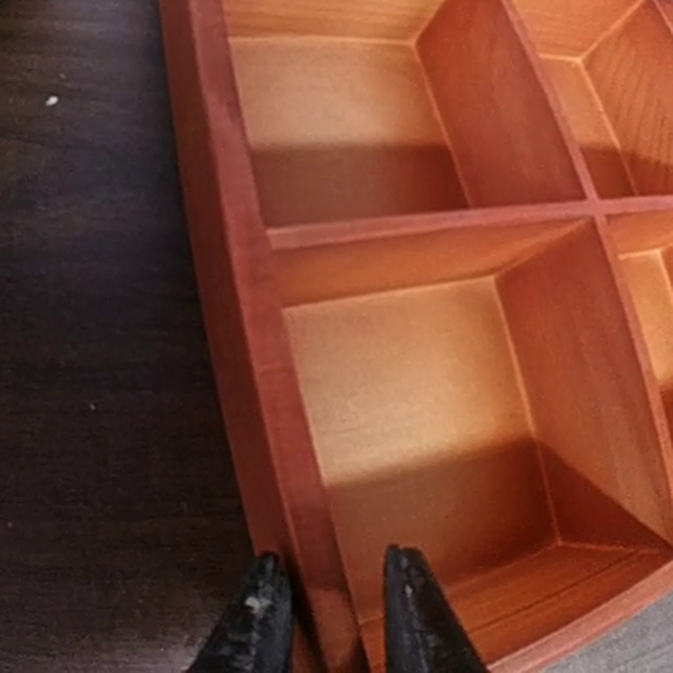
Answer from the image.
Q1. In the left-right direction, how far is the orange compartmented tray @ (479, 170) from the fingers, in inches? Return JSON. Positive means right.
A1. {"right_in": 1.6}

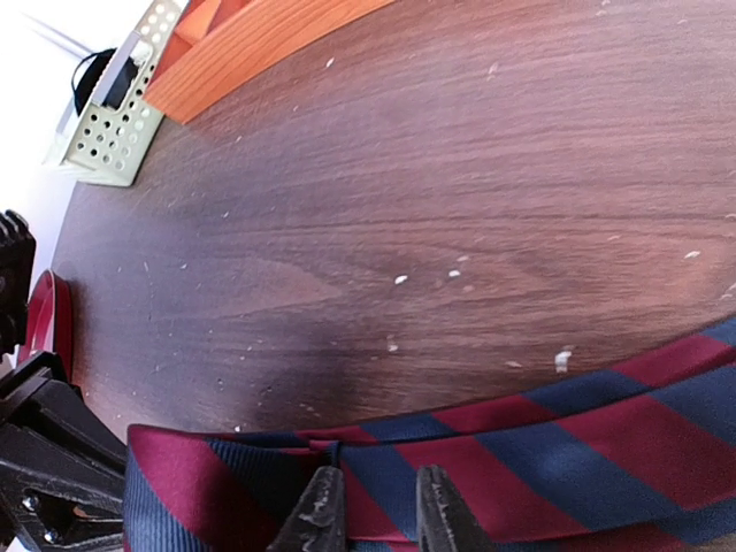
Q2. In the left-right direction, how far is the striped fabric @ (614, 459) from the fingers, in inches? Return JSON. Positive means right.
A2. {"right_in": 2.6}

